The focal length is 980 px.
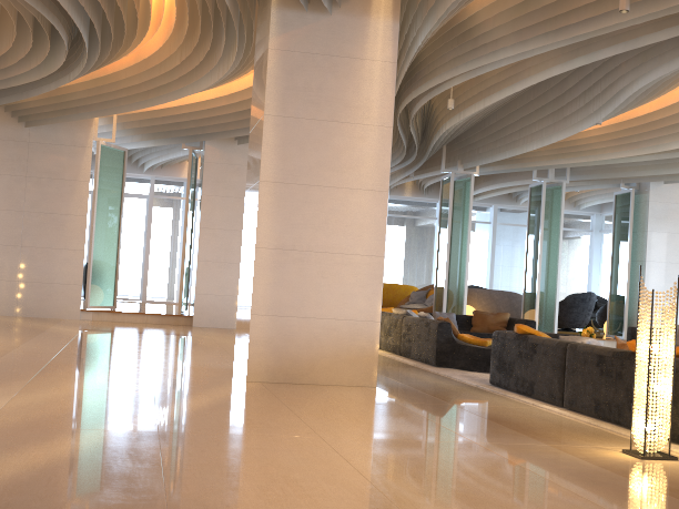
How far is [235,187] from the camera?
1874cm

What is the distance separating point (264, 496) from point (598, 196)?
22.0 metres

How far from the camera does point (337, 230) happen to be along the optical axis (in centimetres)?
934

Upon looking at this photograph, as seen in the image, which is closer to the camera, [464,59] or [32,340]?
[464,59]

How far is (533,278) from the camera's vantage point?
20.6m

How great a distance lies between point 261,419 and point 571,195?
21060mm

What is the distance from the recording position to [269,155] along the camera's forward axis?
30.2 ft

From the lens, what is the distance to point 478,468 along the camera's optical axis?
17.5ft

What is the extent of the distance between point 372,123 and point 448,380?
9.80ft

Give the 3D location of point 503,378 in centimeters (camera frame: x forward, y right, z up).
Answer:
(982, 163, -124)

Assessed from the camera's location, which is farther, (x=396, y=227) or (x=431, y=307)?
(x=396, y=227)

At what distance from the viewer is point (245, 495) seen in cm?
431

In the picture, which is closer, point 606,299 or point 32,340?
point 32,340

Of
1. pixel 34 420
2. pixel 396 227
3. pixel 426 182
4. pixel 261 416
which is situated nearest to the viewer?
pixel 34 420

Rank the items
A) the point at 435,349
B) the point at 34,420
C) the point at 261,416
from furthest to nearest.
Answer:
1. the point at 435,349
2. the point at 261,416
3. the point at 34,420

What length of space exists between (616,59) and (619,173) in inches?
340

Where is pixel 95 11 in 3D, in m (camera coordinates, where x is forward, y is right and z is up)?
(10.65, -2.63, 2.63)

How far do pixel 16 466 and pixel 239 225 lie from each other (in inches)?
560

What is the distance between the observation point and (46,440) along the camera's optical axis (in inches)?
210

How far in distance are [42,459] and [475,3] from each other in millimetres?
7265

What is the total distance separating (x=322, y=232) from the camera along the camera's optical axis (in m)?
9.31

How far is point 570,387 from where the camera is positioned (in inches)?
326

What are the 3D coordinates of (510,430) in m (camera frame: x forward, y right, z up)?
(6.94, 1.21, -1.24)
